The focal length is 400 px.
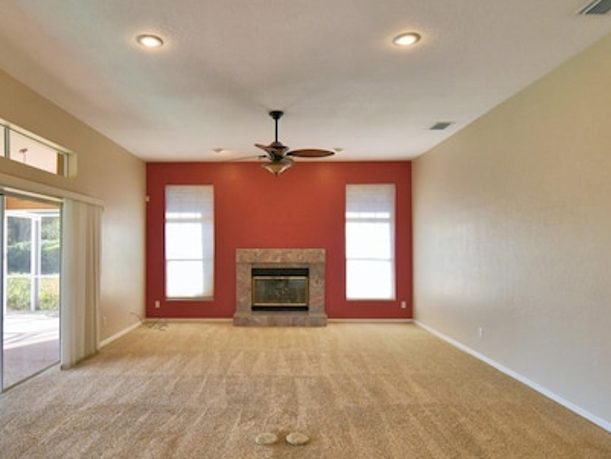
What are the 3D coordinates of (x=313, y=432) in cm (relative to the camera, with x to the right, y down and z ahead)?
(4, 155, 301)

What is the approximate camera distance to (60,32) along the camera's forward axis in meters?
2.82

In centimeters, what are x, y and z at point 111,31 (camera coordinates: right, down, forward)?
(-143, -144, 285)

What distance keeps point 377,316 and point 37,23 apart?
6520mm

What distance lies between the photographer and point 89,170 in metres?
4.99

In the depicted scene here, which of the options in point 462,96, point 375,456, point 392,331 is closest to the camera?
point 375,456

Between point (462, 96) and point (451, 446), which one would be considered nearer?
point (451, 446)

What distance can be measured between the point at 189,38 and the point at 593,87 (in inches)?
126

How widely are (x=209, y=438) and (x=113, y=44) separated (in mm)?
3080

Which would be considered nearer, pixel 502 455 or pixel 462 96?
pixel 502 455

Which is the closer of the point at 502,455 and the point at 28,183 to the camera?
the point at 502,455

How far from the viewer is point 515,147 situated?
4459mm

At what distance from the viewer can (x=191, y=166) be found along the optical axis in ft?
24.0

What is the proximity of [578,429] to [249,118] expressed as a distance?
171 inches

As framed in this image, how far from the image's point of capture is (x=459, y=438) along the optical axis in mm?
2983

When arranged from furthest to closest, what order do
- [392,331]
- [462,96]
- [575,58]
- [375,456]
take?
1. [392,331]
2. [462,96]
3. [575,58]
4. [375,456]

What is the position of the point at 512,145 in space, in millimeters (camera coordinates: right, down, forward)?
(2181, -884, 4510)

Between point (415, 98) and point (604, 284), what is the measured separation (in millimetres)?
2436

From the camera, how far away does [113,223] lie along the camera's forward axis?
5770 mm

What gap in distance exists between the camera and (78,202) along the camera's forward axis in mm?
4580

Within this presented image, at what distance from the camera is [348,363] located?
485cm

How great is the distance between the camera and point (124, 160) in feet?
20.3

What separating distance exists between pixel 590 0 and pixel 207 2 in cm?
245
